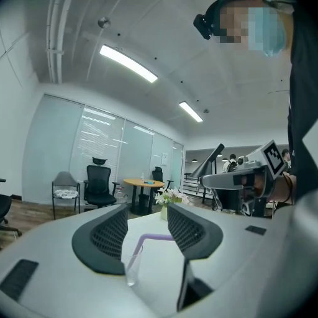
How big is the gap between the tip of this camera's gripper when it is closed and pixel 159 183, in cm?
220.5

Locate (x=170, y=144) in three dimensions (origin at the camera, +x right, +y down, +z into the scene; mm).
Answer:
(474, -597, 3816)

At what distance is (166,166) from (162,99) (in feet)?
8.31

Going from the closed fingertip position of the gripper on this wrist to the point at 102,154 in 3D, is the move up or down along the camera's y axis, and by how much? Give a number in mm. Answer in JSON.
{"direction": "up", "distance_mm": 152}

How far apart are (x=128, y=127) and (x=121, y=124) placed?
9.14 inches

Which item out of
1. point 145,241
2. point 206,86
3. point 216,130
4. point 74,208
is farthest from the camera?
point 216,130

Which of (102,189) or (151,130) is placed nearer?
(102,189)

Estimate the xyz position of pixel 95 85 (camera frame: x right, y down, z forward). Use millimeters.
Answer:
(-1643, -2000, 1769)

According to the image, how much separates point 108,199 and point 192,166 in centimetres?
605.7

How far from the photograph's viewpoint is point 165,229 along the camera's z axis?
0.42 metres

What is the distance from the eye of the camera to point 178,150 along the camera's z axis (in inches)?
168.51

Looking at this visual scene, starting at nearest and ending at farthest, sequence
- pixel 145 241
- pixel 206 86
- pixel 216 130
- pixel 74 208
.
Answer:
pixel 145 241, pixel 74 208, pixel 206 86, pixel 216 130

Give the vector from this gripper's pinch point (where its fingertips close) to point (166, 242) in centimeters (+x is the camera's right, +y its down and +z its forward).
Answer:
(4.7, 29.6, 20.7)

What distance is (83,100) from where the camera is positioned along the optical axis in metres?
1.61

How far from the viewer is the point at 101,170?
1.78m

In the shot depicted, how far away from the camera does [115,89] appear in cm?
218.4

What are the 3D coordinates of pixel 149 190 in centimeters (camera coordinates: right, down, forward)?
(-28.8, 100.1, 281.8)

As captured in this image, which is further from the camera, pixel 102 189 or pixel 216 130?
pixel 216 130

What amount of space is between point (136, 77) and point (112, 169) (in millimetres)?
2716

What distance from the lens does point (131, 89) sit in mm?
2561

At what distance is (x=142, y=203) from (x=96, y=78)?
371.4 centimetres

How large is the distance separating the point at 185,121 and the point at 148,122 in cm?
228.9

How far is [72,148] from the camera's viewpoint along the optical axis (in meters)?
1.52

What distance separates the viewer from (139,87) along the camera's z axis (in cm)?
253.7

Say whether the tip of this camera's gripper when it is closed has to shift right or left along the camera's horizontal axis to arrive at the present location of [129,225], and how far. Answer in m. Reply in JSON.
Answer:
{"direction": "left", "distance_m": 0.138}

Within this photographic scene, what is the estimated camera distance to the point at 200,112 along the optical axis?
356.5cm

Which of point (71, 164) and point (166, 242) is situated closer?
point (166, 242)
